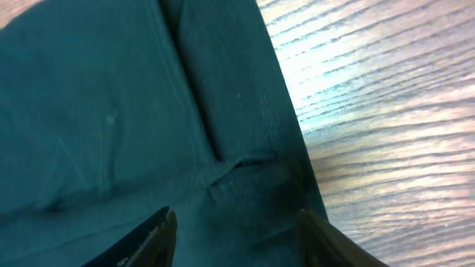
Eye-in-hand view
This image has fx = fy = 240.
- Please state the horizontal and vertical adjustment that aligns the gripper's axis with the garment seen at (149,124).
- left 5.9 centimetres / up 0.8 centimetres
- how much further does the gripper need to advance to be level with the garment seen at (149,124)
- 7.9 centimetres
